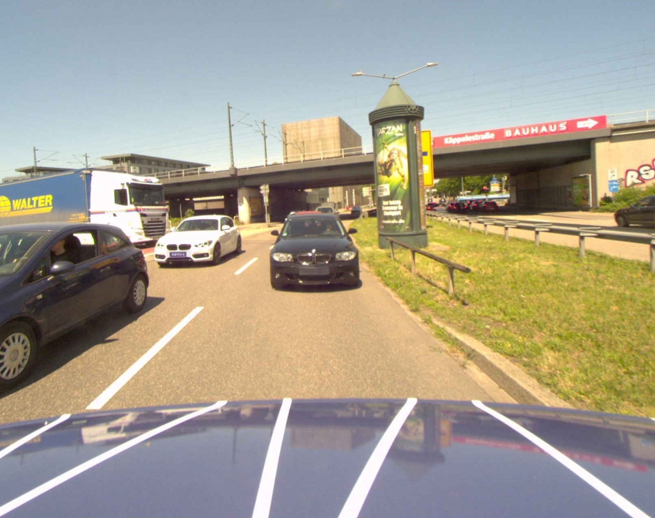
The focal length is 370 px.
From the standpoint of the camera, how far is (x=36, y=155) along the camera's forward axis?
191ft

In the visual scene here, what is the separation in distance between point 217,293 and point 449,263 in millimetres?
5777

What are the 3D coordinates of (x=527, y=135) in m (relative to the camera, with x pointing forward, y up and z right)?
(33.10, 10.78, 17.09)

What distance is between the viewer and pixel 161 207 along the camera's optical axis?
17672 millimetres

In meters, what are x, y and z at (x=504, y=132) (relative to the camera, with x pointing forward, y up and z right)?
(33.62, 11.28, 15.52)

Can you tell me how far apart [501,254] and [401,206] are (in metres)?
2.98

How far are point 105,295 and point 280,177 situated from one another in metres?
41.4

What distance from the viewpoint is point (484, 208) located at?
4784 cm

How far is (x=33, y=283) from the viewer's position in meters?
3.65

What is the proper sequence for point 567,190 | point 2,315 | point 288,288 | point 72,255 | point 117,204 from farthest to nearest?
point 567,190
point 117,204
point 288,288
point 72,255
point 2,315

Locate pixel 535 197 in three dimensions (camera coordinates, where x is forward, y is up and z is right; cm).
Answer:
(4940, 804, 2594)

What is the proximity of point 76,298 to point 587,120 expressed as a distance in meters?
38.2

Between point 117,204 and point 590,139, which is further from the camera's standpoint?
point 590,139

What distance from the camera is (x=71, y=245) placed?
4.23m

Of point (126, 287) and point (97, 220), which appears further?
point (97, 220)

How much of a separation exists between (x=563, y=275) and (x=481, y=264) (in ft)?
5.91

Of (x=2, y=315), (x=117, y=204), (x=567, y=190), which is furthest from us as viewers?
(x=567, y=190)

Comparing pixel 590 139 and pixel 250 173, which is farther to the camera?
pixel 250 173

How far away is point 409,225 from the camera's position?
1144 centimetres

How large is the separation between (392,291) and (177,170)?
157 feet

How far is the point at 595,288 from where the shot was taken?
7.31m

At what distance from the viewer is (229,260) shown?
1214 centimetres

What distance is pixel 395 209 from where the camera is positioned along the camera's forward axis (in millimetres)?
11457
